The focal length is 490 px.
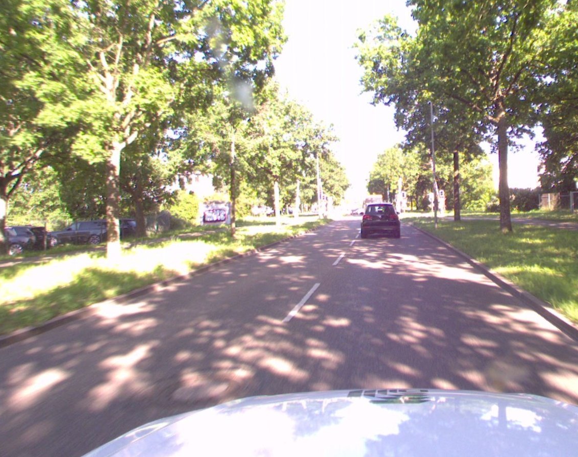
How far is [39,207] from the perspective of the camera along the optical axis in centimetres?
4888

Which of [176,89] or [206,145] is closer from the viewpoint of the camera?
[176,89]

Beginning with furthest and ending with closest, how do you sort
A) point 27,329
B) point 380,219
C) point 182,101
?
point 380,219 → point 182,101 → point 27,329

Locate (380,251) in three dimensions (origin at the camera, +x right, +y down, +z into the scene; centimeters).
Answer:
(310, 73, 1598)

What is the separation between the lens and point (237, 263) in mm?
15166

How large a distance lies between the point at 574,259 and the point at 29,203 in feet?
153

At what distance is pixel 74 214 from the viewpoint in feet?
157

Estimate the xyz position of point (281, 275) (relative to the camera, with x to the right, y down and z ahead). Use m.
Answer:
(-0.05, 1.05, 11.65)

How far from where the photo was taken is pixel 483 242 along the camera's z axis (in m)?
15.1

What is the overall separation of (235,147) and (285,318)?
67.9 ft

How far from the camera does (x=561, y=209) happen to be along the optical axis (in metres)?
37.3

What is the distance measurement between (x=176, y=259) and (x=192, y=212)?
169ft

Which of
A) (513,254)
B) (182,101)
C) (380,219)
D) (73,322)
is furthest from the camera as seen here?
(380,219)

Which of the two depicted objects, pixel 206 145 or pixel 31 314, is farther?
pixel 206 145

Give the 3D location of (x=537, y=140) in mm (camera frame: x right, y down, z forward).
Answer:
(15571, -5369, 28346)

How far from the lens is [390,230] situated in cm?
2171

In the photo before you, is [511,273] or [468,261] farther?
[468,261]

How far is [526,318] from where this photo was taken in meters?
6.18

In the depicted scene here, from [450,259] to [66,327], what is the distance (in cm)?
902

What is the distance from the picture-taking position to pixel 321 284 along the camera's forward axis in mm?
9734

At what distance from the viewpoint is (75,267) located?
14.7 meters

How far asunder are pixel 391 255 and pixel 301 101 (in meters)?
24.9

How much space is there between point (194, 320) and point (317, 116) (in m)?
32.4
